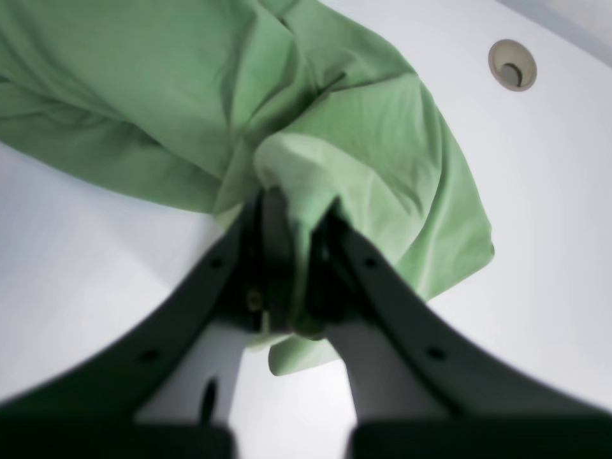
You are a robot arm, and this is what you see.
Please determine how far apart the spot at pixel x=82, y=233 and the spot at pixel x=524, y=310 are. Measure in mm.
Approximately 441 millimeters.

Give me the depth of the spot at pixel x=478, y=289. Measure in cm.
Roughly 37.3 centimeters.

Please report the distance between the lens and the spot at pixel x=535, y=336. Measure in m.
About 0.384 meters.

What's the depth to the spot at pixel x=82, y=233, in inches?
It's 11.1 inches away.

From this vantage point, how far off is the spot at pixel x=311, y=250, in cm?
Roughly 9.8 centimeters.

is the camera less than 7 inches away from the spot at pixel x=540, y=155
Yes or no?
No.

